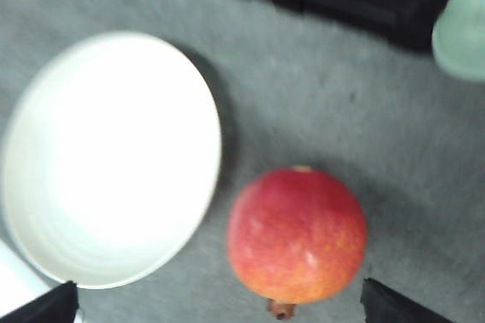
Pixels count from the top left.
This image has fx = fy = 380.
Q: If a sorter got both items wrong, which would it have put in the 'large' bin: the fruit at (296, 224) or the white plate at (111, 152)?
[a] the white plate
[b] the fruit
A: [b]
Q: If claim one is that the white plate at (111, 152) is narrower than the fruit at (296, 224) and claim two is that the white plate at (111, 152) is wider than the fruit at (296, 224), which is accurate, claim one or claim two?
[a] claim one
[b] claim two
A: [b]
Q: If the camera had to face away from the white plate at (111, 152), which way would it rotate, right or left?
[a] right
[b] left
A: [a]
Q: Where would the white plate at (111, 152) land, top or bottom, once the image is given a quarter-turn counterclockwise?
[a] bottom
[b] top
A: [a]
